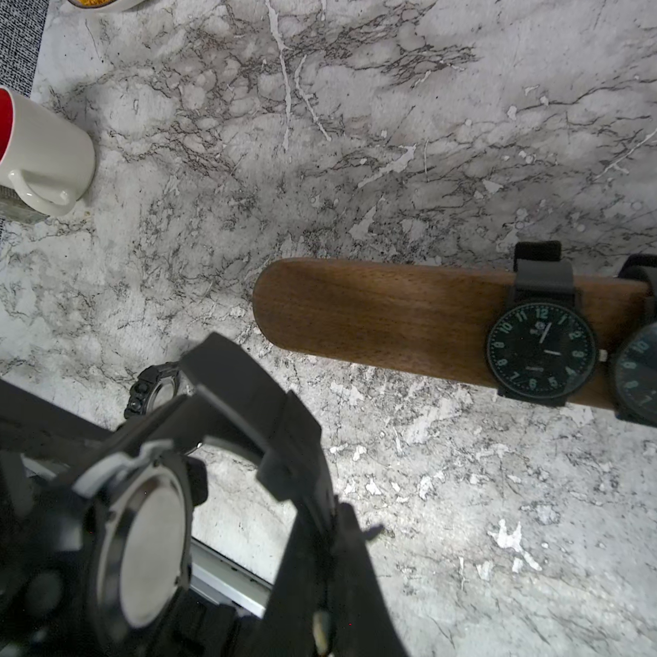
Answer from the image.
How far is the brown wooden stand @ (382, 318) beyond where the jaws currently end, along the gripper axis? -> 10.0 centimetres
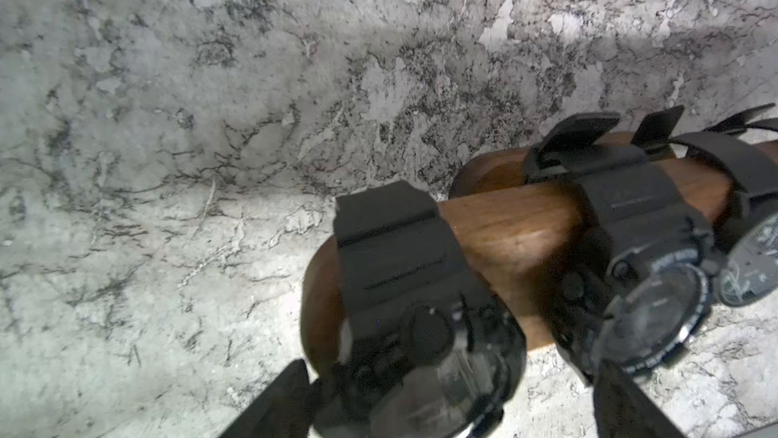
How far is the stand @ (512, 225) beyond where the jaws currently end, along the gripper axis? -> 2.5 centimetres
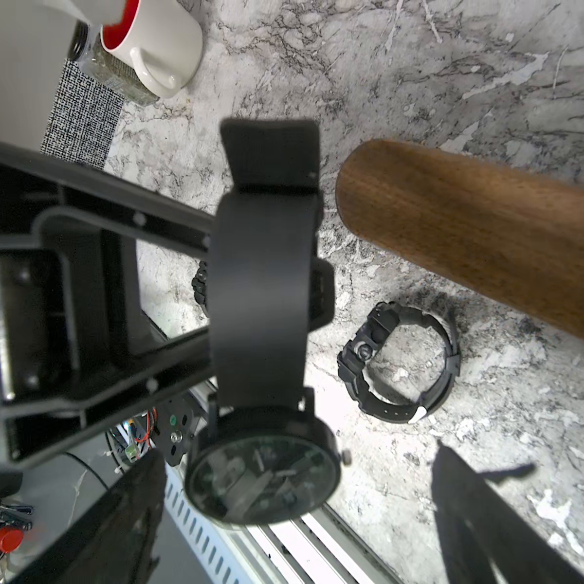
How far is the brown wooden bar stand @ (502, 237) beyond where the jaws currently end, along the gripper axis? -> 6.5 centimetres
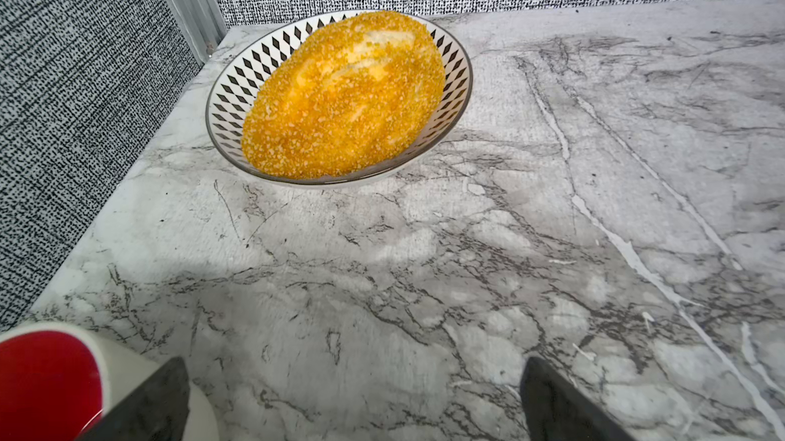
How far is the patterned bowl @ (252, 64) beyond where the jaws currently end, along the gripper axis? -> 25.5 centimetres
